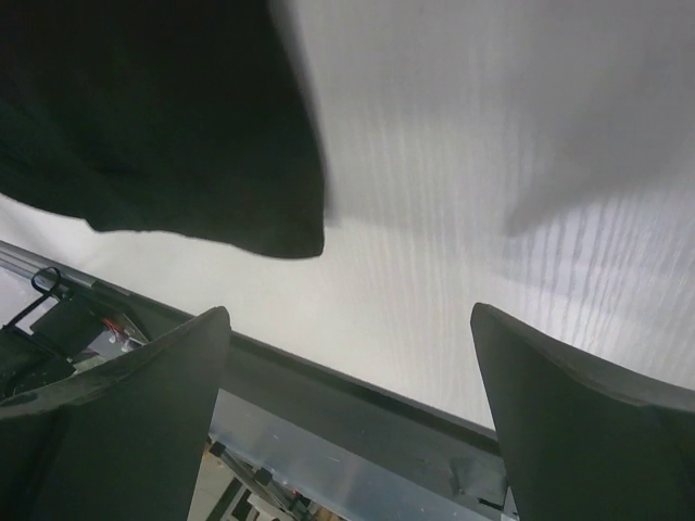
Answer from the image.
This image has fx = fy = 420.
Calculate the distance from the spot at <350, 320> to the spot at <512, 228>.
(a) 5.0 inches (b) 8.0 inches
a
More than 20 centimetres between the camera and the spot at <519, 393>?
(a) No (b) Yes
a
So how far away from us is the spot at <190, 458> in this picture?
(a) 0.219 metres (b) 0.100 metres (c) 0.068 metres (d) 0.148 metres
b
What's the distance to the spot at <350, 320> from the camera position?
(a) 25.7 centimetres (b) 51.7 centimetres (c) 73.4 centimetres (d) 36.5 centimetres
a
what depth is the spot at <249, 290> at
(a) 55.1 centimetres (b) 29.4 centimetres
b
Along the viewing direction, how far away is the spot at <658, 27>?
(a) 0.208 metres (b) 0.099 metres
b
